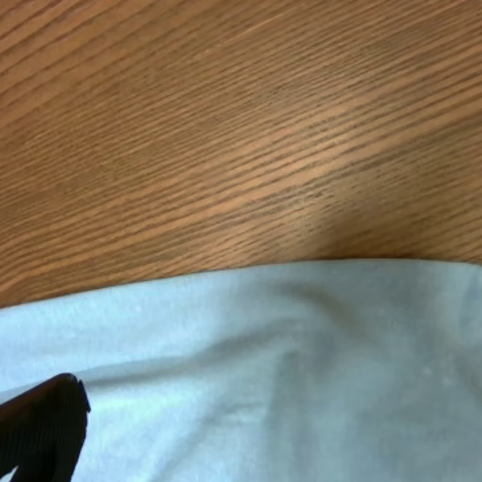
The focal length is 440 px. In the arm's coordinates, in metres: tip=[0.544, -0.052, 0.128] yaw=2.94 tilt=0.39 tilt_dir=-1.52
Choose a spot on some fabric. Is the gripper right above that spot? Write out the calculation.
Fabric: at (311, 370)
Going straight down, the gripper lands at: (314, 293)
Offset right in the picture ≈ -0.001 m
Offset up in the picture ≈ -0.040 m
Picture right, in the arm's axes = (cos(yaw), sin(yaw)) = (cos(2.94), sin(2.94)) = (-0.980, 0.200)
Picture up, in the arm's axes = (-sin(yaw), cos(yaw)) = (-0.200, -0.980)
Move = offset right × picture right + offset up × picture up = -0.001 × (-0.980, 0.200) + (-0.040) × (-0.200, -0.980) = (0.009, 0.039) m
Goal = tip + move = (0.544, -0.052) + (0.009, 0.039) = (0.553, -0.013) m
Distance to move = √(0.009² + 0.039²) = 0.040 m
Lined up (within 0.02 m)? 0.040 ≥ 0.02, so no
